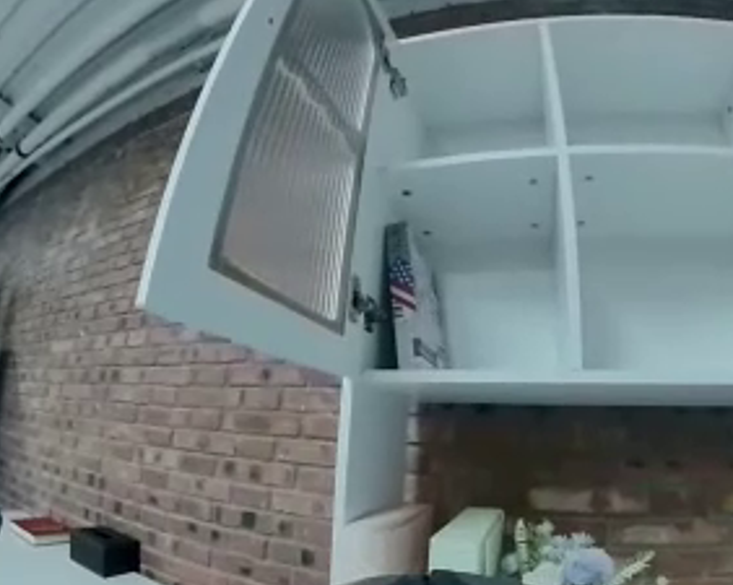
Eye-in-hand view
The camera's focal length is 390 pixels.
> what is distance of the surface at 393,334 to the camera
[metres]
Approximately 0.606 m
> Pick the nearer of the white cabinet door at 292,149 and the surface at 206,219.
The surface at 206,219
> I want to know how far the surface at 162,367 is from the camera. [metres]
Approximately 1.107 m
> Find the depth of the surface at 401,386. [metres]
Approximately 0.519 m
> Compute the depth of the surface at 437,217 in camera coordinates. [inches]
Approximately 27.5 in
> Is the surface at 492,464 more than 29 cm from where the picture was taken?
Yes
